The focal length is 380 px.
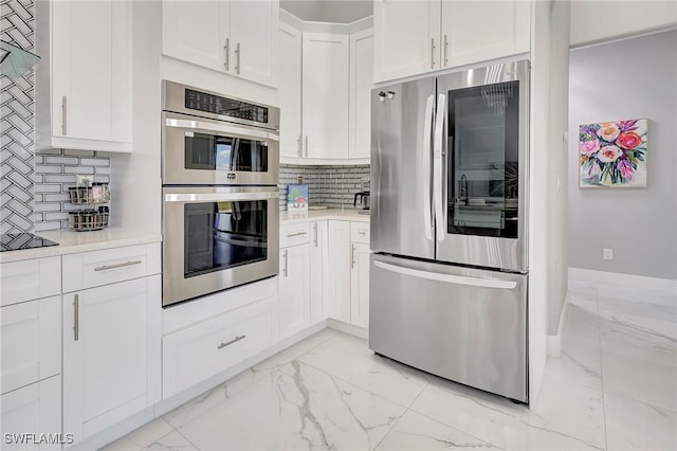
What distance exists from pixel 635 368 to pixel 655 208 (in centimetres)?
275

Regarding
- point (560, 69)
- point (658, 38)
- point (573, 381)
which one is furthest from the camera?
point (658, 38)

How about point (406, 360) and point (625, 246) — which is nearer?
point (406, 360)

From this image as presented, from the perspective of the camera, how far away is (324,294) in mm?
2977

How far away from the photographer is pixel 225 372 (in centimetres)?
230

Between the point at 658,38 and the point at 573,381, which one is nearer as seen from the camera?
the point at 573,381

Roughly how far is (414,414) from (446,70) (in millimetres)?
1927

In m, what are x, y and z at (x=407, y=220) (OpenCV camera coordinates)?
(0.43, -0.03, 2.32)

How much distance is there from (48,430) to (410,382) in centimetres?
180

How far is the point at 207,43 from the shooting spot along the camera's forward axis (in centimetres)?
206

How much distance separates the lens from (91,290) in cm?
160

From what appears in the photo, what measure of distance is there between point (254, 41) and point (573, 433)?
2.76m

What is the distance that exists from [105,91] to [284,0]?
2106 millimetres

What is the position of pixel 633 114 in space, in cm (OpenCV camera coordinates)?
(344, -129, 439)

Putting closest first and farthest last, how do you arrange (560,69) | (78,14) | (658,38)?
1. (78,14)
2. (560,69)
3. (658,38)

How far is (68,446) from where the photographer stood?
1558mm

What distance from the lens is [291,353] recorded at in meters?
2.70

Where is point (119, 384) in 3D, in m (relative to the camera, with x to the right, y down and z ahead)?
(-1.00, 0.73, 1.72)

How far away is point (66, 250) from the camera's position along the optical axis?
1516mm

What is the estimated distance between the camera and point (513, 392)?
200 centimetres

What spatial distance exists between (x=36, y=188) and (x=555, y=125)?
3.18m

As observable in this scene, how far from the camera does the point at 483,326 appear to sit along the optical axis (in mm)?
2066

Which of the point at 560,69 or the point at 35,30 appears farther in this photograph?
the point at 560,69
